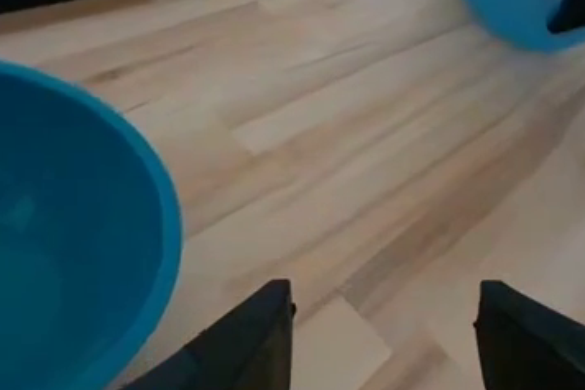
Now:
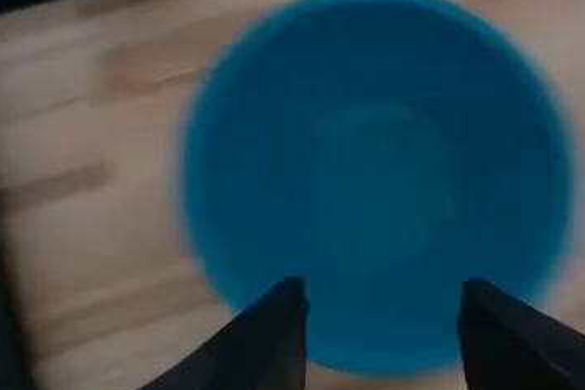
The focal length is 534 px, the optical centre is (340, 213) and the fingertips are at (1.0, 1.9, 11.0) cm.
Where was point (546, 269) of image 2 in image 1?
[151, 293]
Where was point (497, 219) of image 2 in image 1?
[112, 269]
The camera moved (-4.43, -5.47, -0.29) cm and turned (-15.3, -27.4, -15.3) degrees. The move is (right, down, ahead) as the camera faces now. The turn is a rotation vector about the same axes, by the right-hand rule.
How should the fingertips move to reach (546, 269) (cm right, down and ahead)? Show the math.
Same point in image 1: (151, 293)
Lens distortion: small
Without the rotation = (151, 293) rotated by (15.3, 27.4, 15.3) degrees = (418, 131)
Disparity in y = 131 − 269 = -138 px
Pixels from centre = 131 − 213 = -82 px
Depth = (focal length × move down − pixels from centre × move ahead) / disparity = (534 × (-5.47) − (-82) × (-0.29)) / (-138) = (-2920.98 − 23.78) / (-138) = -2944.76 / (-138) = 21.3 cm
Right of the camera = (x − centre x) × depth / focal length = (546 − 340) × 21.3 / 534 = 8.2 cm
Down from the camera = (y − centre y) × depth / focal length = (269 − 213) × 21.3 / 534 = 2.2 cm
From the fingertips = (right, down, depth) − fingertips = (8.2, 2.2, 21.3) − (1.0, 1.9, 11.0) = (7.2, 0.3, 10.3) cm
Between the fingers? no
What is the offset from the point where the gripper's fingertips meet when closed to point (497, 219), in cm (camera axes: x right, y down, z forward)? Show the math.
Same point in image 1: (112, 269)
Lens distortion: small
Without the rotation = (112, 269) rotated by (15.3, 27.4, 15.3) degrees = (390, 100)
Disparity in y = 100 − 219 = -119 px
Pixels from centre = 100 − 213 = -113 px
Depth = (focal length × move down − pixels from centre × move ahead) / disparity = (534 × (-5.47) − (-113) × (-0.29)) / (-119) = (-2920.98 − 32.77) / (-119) = -2953.75 / (-119) = 24.8 cm
Right of the camera = (x − centre x) × depth / focal length = (497 − 340) × 24.8 / 534 = 7.3 cm
Down from the camera = (y − centre y) × depth / focal length = (219 − 213) × 24.8 / 534 = 0.3 cm
From the fingertips = (right, down, depth) − fingertips = (7.3, 0.3, 24.8) − (1.0, 1.9, 11.0) = (6.3, -1.6, 13.8) cm
Between the fingers? no
